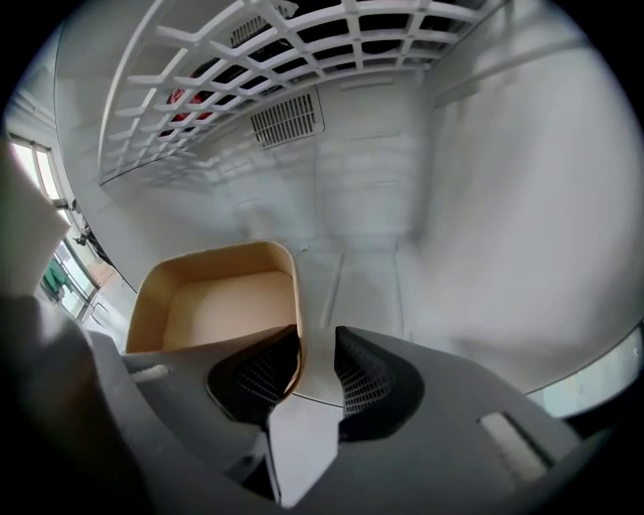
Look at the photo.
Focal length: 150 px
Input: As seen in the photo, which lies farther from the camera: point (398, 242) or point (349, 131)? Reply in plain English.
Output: For point (398, 242) versus point (349, 131), the deeper object is point (398, 242).
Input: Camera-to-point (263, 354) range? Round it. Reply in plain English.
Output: Relative to the camera, point (263, 354) sits at a depth of 7 cm.
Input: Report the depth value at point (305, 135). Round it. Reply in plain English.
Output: The depth at point (305, 135) is 16 cm.
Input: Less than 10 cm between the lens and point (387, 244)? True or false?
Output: false
